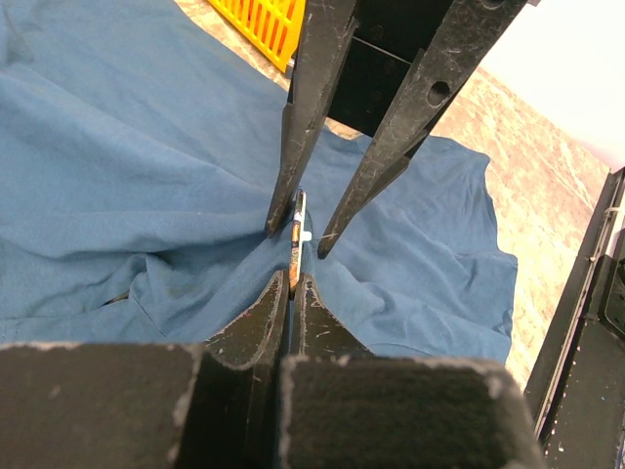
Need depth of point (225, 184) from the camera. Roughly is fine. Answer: 33 centimetres from the camera.
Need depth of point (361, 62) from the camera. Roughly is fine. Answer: 17 centimetres from the camera.
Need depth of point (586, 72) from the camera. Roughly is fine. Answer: 61 centimetres from the camera.
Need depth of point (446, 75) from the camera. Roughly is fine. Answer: 14 centimetres from the camera.
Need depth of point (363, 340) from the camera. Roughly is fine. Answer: 29 centimetres from the camera.
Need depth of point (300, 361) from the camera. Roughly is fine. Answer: 3 centimetres from the camera.
